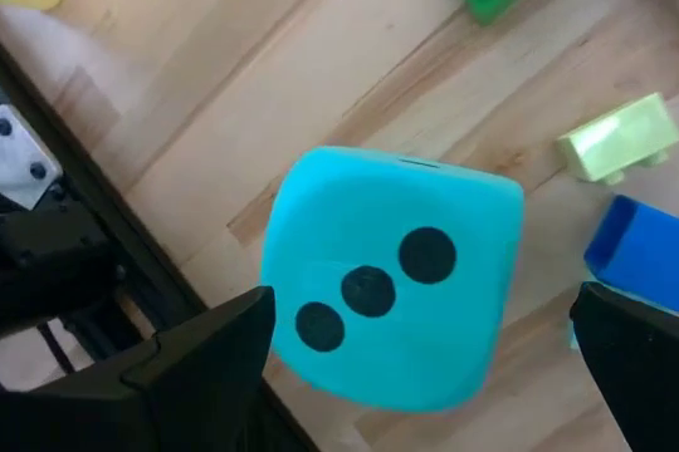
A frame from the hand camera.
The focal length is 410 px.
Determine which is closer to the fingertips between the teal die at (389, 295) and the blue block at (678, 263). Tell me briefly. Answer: That would be the teal die.
